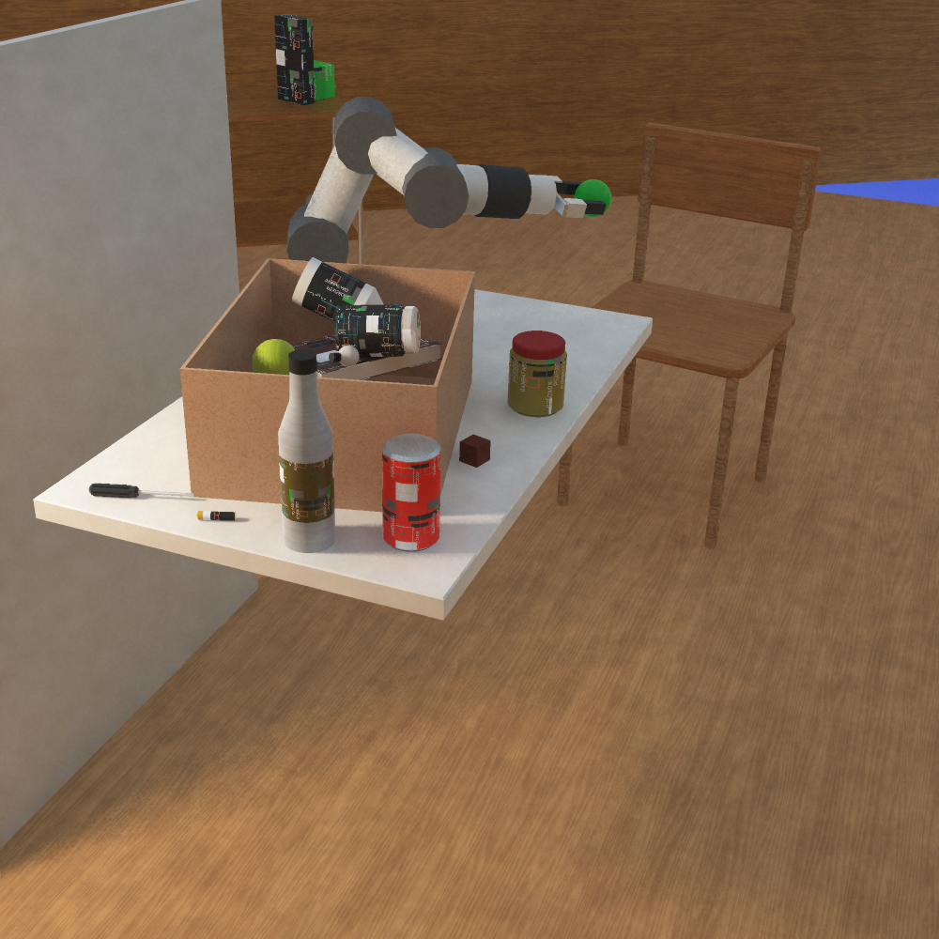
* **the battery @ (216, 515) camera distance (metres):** 1.48
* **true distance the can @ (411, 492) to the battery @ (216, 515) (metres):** 0.25
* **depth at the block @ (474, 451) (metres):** 1.62
